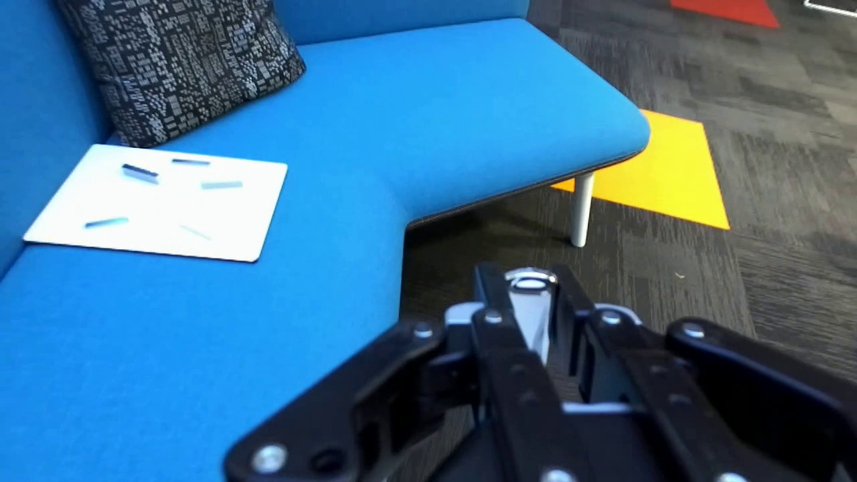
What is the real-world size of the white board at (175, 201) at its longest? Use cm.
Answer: 28.9 cm.
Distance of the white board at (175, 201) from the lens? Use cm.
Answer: 69.3 cm.
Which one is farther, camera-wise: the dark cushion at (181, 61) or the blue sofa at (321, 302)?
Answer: The dark cushion.
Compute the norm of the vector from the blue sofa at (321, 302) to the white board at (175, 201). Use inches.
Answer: 10.3 in.
